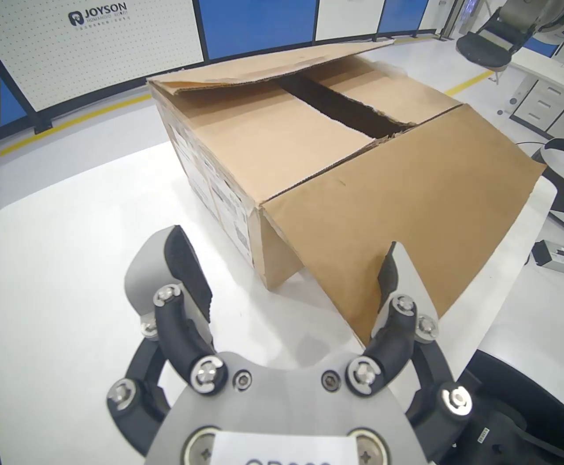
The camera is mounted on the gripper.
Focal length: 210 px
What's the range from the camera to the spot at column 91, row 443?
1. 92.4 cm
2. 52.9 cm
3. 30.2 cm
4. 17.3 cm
4

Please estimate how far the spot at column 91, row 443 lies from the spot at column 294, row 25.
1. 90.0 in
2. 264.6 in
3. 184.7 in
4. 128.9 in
4

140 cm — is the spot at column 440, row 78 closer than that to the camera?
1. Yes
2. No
2

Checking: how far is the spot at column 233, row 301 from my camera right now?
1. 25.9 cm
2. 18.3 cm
1

